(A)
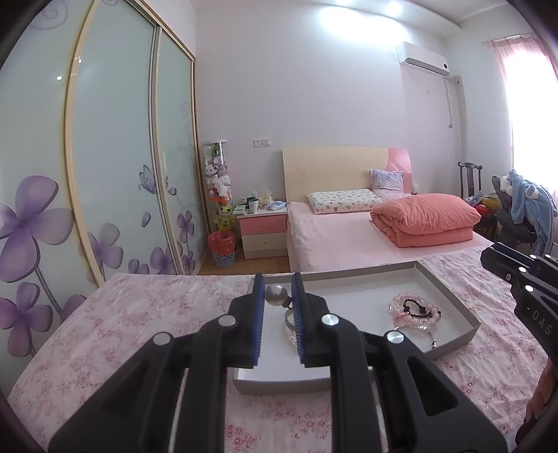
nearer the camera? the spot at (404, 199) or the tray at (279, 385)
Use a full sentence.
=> Between the spot at (404, 199) and the tray at (279, 385), the one closer to the camera is the tray at (279, 385).
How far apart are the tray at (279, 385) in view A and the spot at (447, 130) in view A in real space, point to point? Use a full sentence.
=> The tray at (279, 385) in view A and the spot at (447, 130) in view A sit about 3292 millimeters from each other.
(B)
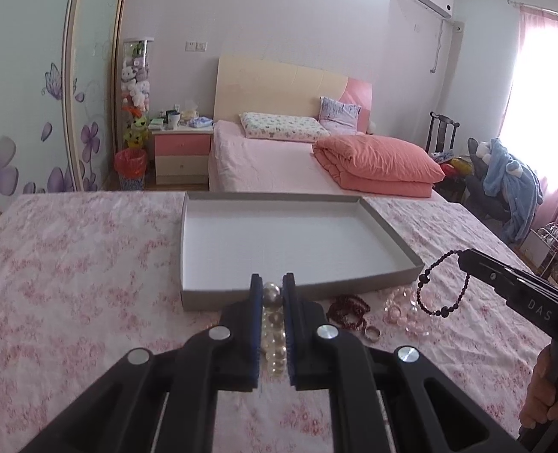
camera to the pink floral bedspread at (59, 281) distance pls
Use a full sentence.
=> The depth of the pink floral bedspread at (59, 281) is 239 millimeters.
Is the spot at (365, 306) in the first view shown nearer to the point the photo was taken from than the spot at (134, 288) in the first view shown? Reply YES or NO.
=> YES.
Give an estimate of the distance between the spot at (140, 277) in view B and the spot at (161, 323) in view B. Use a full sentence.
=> The actual distance between the spot at (140, 277) in view B and the spot at (161, 323) in view B is close to 75 millimeters.
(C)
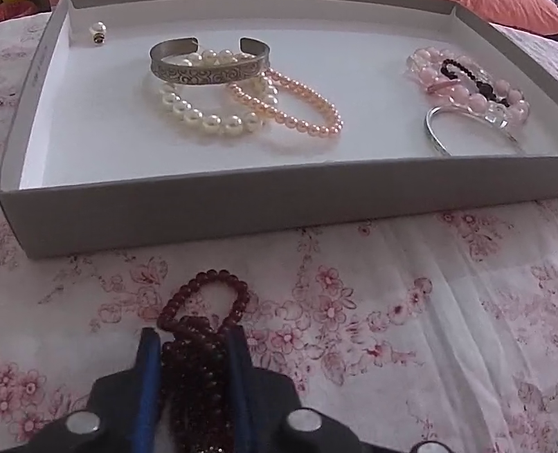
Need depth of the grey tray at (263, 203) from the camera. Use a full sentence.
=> Measured from the camera, the grey tray at (263, 203) is 143 millimeters away.
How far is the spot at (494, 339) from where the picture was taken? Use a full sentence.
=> Measured from the camera, the spot at (494, 339) is 145 millimeters away.
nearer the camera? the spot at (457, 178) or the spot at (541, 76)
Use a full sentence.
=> Between the spot at (457, 178) and the spot at (541, 76), the one more in the foreground is the spot at (457, 178).
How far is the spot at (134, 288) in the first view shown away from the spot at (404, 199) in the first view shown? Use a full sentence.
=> The distance of the spot at (134, 288) in the first view shown from the spot at (404, 199) in the first view shown is about 1541 millimeters.
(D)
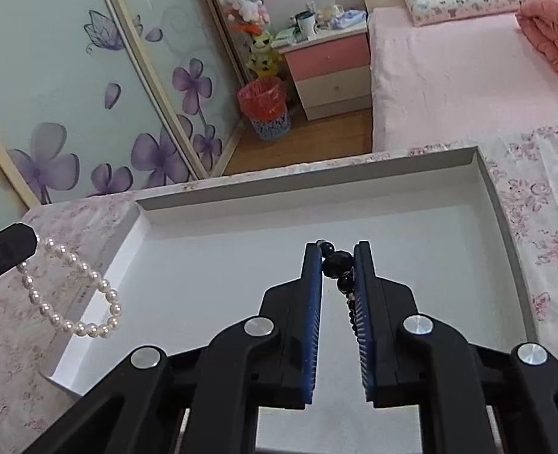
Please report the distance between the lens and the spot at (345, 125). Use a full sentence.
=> From the lens, the spot at (345, 125) is about 1833 millimeters away.
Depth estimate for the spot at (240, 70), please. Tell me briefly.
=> The spot at (240, 70) is at a depth of 2213 millimeters.
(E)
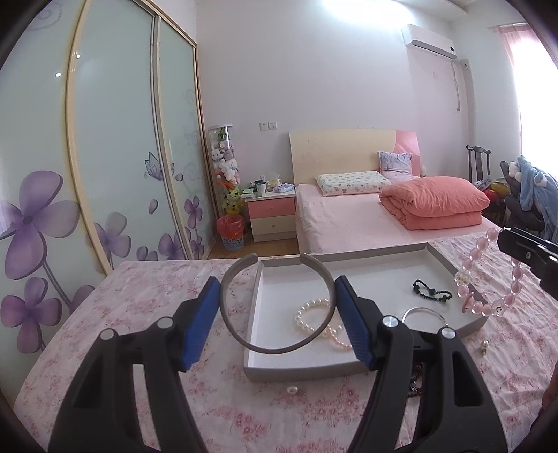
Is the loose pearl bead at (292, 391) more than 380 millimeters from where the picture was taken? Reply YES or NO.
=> NO.
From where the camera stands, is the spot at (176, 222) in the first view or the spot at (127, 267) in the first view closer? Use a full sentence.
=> Of the spot at (127, 267) in the first view and the spot at (176, 222) in the first view, the one nearer the lens is the spot at (127, 267) in the first view.
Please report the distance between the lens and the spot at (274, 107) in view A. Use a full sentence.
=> The spot at (274, 107) in view A has a depth from the camera of 1977 millimeters.
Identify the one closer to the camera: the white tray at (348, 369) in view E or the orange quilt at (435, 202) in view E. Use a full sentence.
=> From the camera's viewpoint, the closer of the white tray at (348, 369) in view E and the orange quilt at (435, 202) in view E is the white tray.
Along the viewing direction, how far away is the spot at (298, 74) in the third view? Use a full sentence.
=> As far as I can tell, the spot at (298, 74) in the third view is 241 millimeters from the camera.
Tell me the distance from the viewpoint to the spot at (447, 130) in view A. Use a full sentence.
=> The scene depth at the spot at (447, 130) in view A is 2010 millimeters.
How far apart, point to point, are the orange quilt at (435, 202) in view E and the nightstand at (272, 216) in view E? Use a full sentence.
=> The orange quilt at (435, 202) in view E and the nightstand at (272, 216) in view E are 1400 millimeters apart.
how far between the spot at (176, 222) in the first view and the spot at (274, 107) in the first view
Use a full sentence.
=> The spot at (176, 222) in the first view and the spot at (274, 107) in the first view are 1479 millimeters apart.
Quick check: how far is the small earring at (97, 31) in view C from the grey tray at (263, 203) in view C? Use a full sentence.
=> Measured in 3D, the distance from the small earring at (97, 31) in view C to the grey tray at (263, 203) in view C is 196 millimeters.
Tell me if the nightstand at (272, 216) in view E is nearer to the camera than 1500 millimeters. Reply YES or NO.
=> NO.
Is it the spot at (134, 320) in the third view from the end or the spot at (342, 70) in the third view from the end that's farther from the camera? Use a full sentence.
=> Comparing how far the spot at (134, 320) in the third view from the end and the spot at (342, 70) in the third view from the end are from the camera, the farther is the spot at (342, 70) in the third view from the end.
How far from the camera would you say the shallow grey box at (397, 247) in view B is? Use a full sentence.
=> Along the camera's viewing axis, the shallow grey box at (397, 247) in view B is 400 millimeters out.
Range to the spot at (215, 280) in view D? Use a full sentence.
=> The depth of the spot at (215, 280) in view D is 293 millimeters.
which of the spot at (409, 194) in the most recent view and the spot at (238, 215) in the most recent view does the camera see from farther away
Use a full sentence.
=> From the camera's viewpoint, the farther of the spot at (409, 194) in the most recent view and the spot at (238, 215) in the most recent view is the spot at (238, 215) in the most recent view.
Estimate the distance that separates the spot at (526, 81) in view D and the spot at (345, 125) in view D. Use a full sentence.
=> The estimated distance from the spot at (345, 125) in view D to the spot at (526, 81) in view D is 1078 millimeters.
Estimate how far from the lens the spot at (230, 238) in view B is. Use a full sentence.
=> The scene depth at the spot at (230, 238) in view B is 377 millimeters.
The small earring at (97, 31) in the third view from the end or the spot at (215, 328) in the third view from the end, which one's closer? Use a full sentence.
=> From the camera's viewpoint, the closer of the spot at (215, 328) in the third view from the end and the small earring at (97, 31) in the third view from the end is the spot at (215, 328) in the third view from the end.
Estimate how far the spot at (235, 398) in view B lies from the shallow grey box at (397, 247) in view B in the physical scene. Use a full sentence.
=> In the real scene, the shallow grey box at (397, 247) in view B and the spot at (235, 398) in view B are separated by 331 millimeters, point to point.
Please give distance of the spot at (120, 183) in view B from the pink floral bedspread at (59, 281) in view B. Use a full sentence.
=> The direct distance between the spot at (120, 183) in view B and the pink floral bedspread at (59, 281) in view B works out to 1835 millimeters.
